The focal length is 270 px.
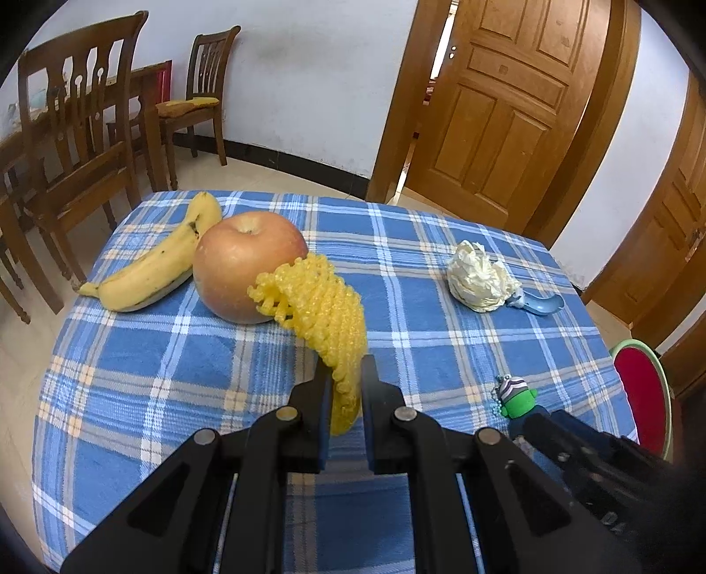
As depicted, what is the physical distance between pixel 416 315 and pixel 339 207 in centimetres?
14.4

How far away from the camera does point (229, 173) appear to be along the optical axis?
1395 millimetres

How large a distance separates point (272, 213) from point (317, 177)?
139.4cm

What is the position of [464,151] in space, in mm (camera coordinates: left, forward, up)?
(-630, 1256, 775)

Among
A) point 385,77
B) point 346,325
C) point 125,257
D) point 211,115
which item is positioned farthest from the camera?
point 211,115

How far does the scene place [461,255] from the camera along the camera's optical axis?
198 millimetres

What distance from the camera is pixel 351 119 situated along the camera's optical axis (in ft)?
3.675

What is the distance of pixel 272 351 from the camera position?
0.512ft

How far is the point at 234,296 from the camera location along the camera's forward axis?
0.430 feet

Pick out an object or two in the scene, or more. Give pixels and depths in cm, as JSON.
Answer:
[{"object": "blue plaid-clothed tabletop", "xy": [185, 375], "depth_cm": 13.2}, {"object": "yellow banana", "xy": [155, 265], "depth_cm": 14.4}]

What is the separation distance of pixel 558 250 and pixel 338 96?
131.6 cm

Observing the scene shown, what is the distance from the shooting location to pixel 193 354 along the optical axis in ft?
0.466

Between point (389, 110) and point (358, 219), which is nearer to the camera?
point (358, 219)

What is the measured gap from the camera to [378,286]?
21.0 cm

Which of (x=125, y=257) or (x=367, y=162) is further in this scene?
(x=367, y=162)

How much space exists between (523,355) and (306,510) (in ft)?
0.652

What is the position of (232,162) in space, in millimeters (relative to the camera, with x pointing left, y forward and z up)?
(756, 1486, 833)

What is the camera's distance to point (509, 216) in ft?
4.223
